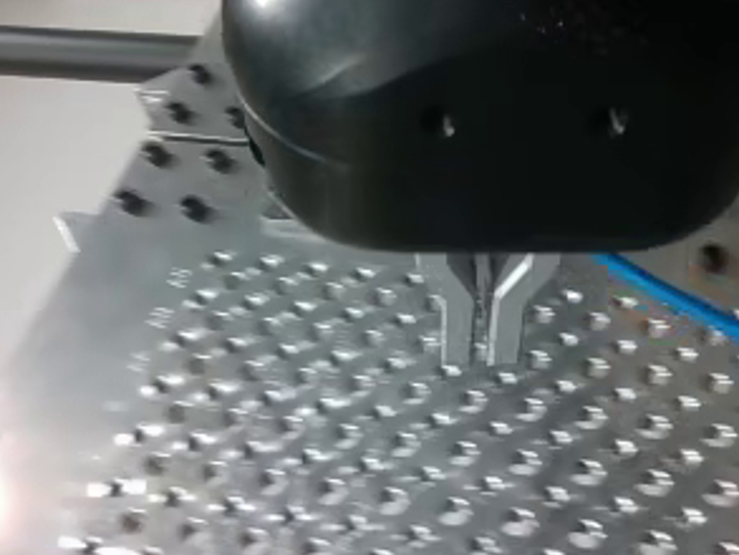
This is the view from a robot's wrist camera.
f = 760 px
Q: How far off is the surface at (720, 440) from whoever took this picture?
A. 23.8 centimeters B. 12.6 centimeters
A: A.
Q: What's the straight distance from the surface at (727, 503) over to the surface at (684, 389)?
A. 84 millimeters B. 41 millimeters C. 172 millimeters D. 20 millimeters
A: B.
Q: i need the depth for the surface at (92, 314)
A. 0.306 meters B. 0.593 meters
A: A.
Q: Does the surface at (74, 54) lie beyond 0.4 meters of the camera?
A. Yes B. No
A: A.
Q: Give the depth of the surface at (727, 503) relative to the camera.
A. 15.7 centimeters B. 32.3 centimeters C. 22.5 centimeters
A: C.
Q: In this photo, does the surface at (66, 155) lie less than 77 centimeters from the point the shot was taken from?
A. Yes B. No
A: B.
